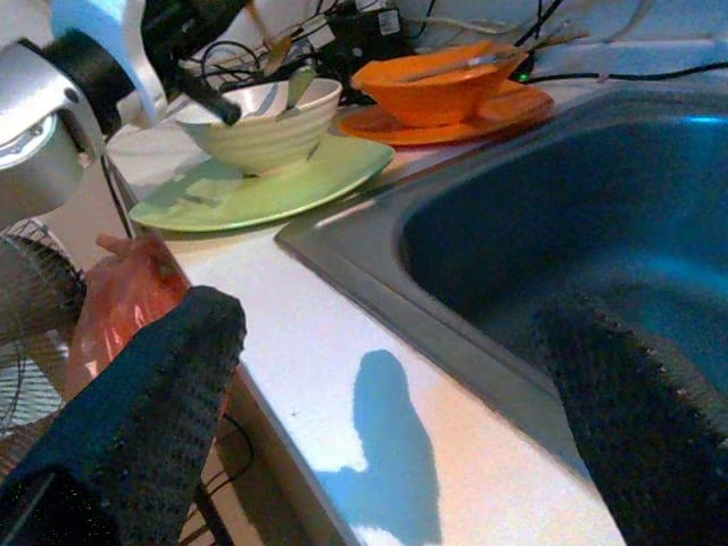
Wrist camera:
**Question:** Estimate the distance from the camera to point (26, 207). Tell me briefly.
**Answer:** The distance between the lens and point (26, 207) is 23.1 cm.

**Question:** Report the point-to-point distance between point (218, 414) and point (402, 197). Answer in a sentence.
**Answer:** The vector from point (218, 414) to point (402, 197) has a length of 28.6 cm.

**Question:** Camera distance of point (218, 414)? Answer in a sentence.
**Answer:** The distance between the camera and point (218, 414) comes out to 8.9 cm.

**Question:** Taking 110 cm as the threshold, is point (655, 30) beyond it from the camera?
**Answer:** no

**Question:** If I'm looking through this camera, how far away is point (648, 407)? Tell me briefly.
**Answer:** The depth of point (648, 407) is 6.7 cm.

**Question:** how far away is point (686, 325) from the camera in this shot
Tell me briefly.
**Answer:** Looking through the camera, point (686, 325) is about 42.1 cm away.

